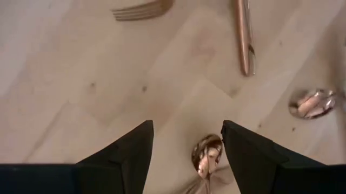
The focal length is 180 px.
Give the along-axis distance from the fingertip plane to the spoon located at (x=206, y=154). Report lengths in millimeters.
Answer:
Estimated 61 millimeters.
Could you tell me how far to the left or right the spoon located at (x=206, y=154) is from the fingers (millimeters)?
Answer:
24 millimeters to the right, more or less.
